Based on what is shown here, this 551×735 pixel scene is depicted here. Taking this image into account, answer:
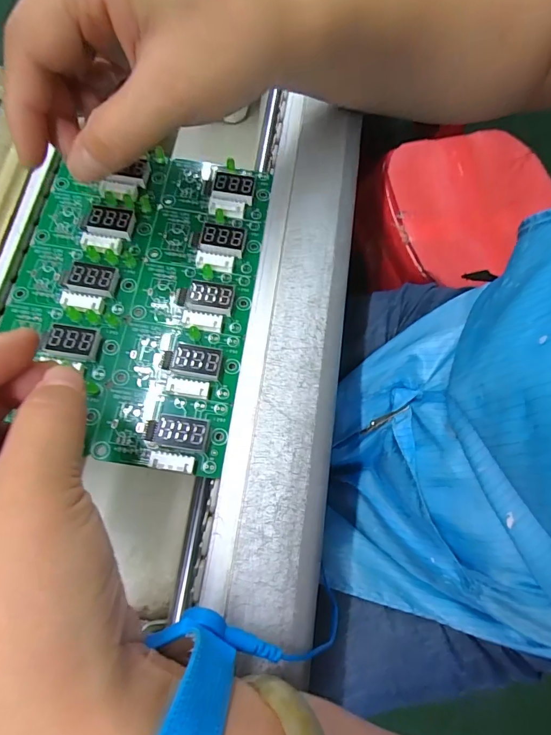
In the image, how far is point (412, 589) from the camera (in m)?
0.323

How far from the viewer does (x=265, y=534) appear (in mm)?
170

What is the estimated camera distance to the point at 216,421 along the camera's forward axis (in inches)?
7.78

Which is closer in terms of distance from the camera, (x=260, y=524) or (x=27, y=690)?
(x=27, y=690)

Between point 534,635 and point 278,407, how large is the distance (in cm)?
26.6

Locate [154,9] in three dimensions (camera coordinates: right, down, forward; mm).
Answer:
(-45, -132, 157)

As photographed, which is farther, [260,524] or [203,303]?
[203,303]

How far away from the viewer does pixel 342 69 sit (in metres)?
0.213

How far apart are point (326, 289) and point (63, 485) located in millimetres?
155

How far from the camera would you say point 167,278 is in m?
0.224

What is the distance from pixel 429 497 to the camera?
0.303 meters

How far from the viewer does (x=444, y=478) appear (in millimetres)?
293

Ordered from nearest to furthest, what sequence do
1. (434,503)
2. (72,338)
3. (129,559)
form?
(72,338)
(129,559)
(434,503)

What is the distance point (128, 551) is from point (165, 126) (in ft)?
0.811

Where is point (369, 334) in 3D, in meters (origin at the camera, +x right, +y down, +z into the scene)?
(0.088, -0.030, 0.388)

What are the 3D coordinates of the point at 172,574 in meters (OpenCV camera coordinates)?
(-0.070, 0.140, 0.265)

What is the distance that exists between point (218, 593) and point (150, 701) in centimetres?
6.2

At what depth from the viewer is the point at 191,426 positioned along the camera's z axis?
188mm

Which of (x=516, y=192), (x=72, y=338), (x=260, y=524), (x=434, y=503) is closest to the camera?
(x=260, y=524)

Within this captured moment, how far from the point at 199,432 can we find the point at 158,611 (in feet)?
0.502

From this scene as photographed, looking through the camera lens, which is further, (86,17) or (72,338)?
(72,338)

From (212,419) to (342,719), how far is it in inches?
5.06

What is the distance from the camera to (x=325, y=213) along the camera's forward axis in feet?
0.768
